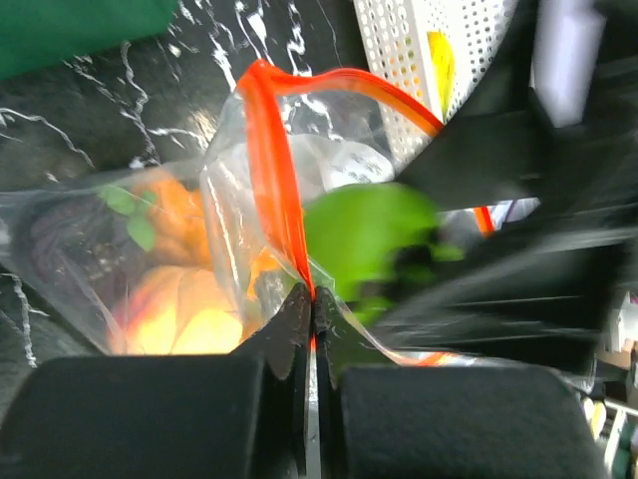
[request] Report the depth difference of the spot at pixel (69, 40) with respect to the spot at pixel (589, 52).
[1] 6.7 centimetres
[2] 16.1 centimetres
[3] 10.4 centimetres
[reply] [3] 10.4 centimetres
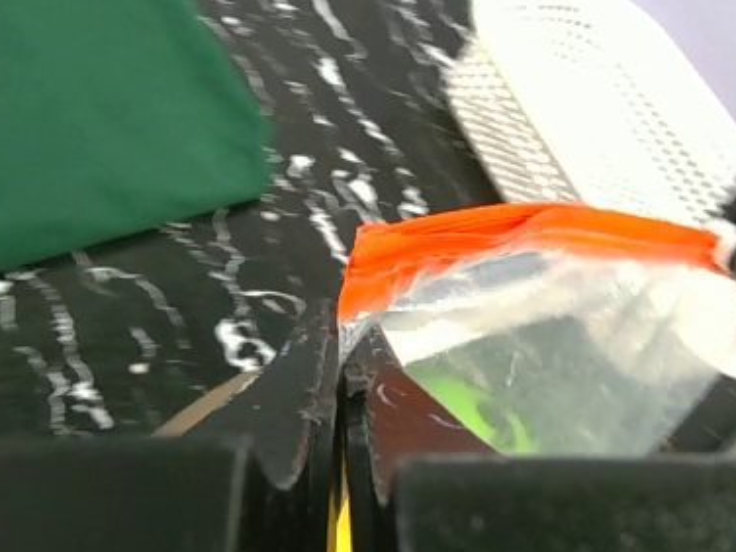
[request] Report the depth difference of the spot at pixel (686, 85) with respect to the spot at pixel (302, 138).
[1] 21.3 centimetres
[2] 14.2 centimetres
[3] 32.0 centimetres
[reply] [2] 14.2 centimetres
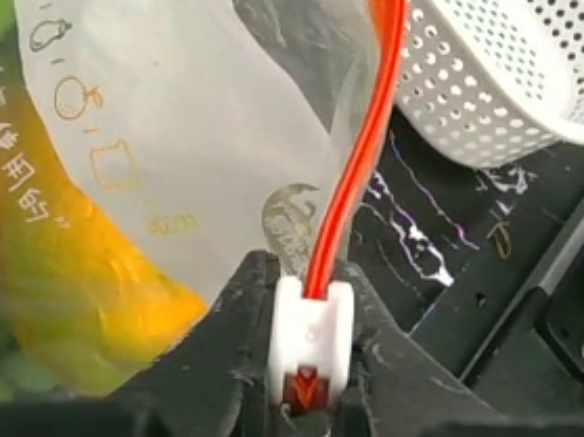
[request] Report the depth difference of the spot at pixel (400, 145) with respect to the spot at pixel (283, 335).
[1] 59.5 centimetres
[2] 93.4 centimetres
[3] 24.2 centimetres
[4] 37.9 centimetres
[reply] [4] 37.9 centimetres
